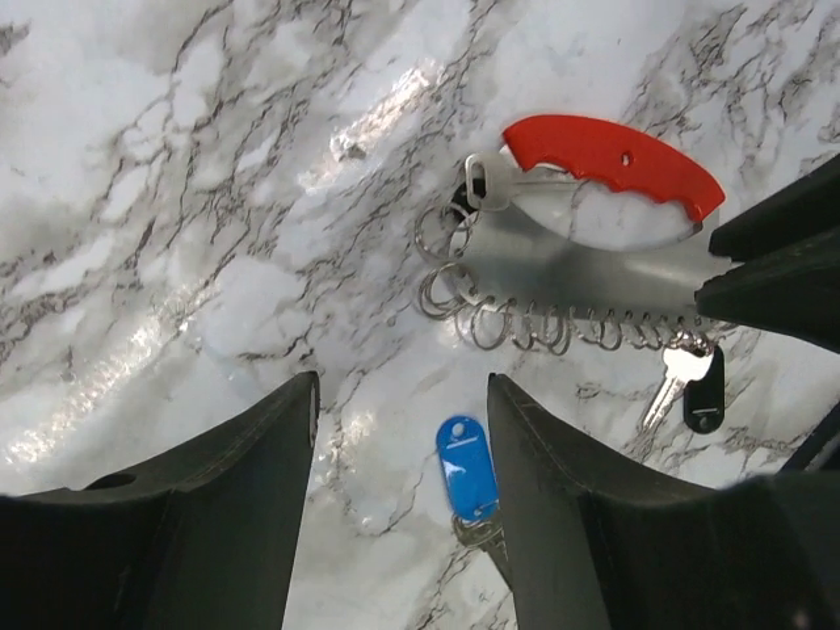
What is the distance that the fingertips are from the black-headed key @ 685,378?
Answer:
7.0 inches.
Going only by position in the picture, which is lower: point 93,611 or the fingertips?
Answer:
Point 93,611.
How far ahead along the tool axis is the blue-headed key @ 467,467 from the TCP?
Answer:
0.6 inches.
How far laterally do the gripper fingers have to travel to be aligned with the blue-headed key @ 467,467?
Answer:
1.0 inches right.
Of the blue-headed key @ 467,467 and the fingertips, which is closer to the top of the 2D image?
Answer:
The fingertips.
